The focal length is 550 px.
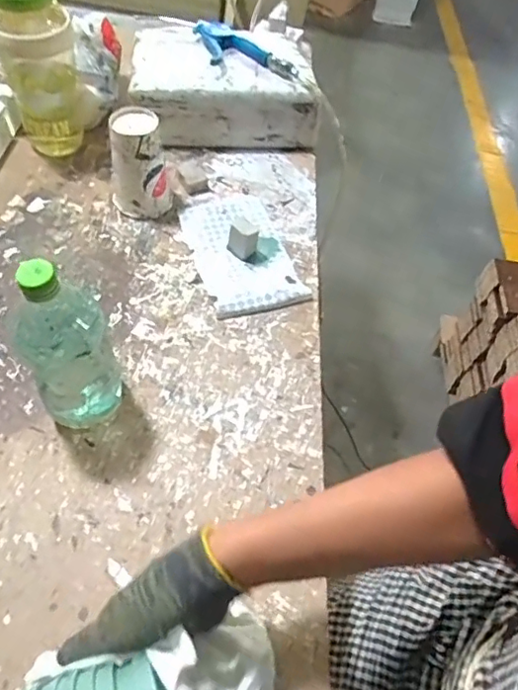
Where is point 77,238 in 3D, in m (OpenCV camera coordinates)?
(-0.255, -0.149, 0.775)

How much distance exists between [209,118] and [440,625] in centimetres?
75.8

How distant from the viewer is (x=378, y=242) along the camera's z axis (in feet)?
7.305

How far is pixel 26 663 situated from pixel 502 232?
2.564 meters

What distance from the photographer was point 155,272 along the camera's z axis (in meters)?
0.743

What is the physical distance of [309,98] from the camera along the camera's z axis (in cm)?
87.8

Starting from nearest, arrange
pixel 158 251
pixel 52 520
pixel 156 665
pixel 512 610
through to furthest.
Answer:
pixel 156 665, pixel 512 610, pixel 52 520, pixel 158 251

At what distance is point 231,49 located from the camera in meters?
0.925

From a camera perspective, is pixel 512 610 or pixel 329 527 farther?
pixel 512 610

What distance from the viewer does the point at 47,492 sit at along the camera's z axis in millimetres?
551

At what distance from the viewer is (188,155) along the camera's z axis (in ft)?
2.982

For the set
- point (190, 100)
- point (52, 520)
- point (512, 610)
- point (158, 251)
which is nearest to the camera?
point (512, 610)

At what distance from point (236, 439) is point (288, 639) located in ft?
0.651

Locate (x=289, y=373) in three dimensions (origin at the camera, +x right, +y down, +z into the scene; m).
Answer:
(0.036, 0.033, 0.655)

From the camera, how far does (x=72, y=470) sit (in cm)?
56.7

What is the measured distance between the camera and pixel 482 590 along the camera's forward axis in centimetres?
50.9

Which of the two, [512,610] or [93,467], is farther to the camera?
[93,467]

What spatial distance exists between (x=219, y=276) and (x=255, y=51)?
442 mm

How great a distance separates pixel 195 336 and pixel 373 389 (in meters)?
1.111

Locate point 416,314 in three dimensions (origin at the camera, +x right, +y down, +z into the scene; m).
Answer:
(0.628, -0.120, 2.196)

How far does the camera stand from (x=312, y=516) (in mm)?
393

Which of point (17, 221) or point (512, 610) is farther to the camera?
point (17, 221)

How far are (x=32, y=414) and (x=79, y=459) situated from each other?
7.9 centimetres
